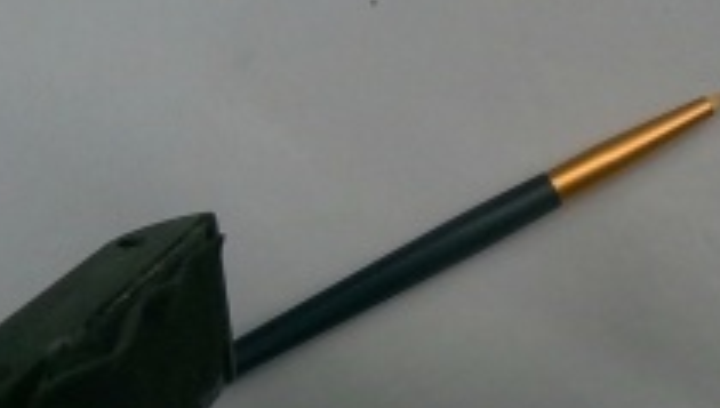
the spot at (474,348) camera depth	0.146 m
distance camera to the spot at (156,217)	0.164 m
estimated depth of the spot at (15,114)	0.174 m
measured distance the spot at (15,114) to the spot at (478,327)	0.107 m
the spot at (159,313) observed depth	0.080 m
the spot at (684,282) z-depth	0.138 m
